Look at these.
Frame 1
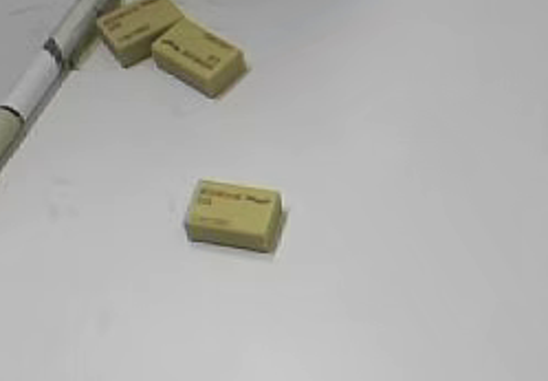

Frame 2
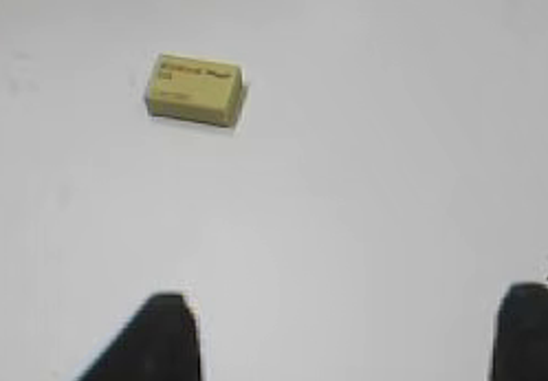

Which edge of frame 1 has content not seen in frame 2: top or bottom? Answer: Top.
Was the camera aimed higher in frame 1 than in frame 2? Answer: Yes.
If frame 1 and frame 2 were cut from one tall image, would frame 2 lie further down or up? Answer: Down.
